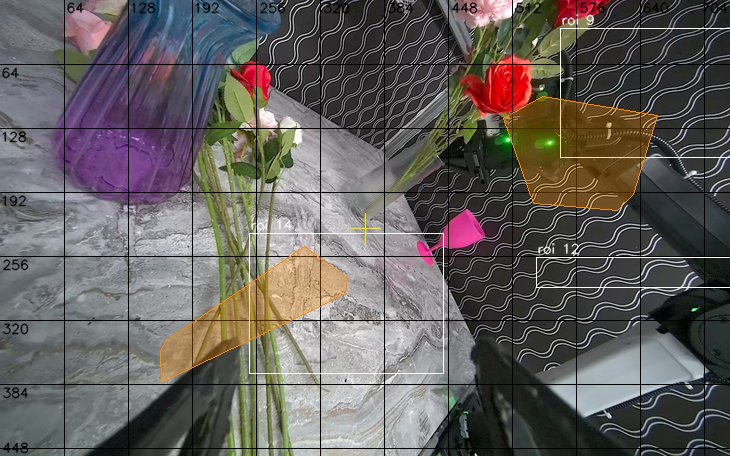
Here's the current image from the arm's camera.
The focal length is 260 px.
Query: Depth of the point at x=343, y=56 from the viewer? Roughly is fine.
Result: 65 centimetres.
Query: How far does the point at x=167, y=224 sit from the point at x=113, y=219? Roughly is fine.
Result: 4 centimetres.
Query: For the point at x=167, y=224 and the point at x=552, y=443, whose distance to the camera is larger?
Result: The point at x=167, y=224.
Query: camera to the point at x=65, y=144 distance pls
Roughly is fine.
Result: 21 centimetres.
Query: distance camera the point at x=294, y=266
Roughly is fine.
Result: 37 centimetres.
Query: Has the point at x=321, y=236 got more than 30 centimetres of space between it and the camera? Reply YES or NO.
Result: YES.
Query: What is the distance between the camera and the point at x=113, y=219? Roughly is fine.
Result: 24 centimetres.
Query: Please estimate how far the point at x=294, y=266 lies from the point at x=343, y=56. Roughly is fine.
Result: 53 centimetres.
